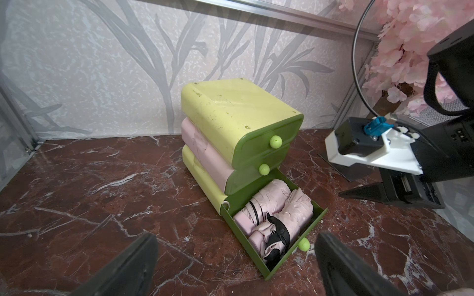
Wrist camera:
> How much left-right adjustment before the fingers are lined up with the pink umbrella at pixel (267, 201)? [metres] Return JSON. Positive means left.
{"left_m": -0.072}
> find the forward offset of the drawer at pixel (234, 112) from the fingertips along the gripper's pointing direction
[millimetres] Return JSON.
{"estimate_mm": 230}
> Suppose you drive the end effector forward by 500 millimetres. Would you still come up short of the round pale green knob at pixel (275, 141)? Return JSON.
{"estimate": false}
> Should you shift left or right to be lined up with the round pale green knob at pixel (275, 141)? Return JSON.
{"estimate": "right"}
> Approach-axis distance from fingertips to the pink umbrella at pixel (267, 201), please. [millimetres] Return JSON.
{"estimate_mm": 223}
